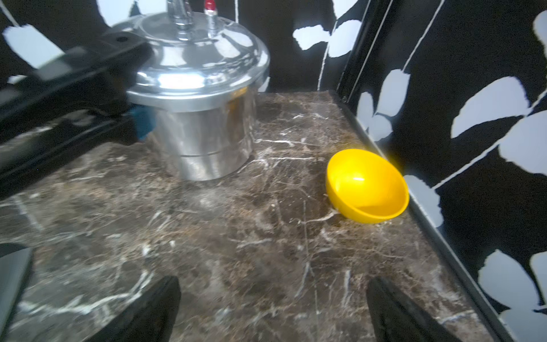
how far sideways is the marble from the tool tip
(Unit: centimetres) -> right 0.4
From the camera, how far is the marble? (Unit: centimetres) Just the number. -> 24.6
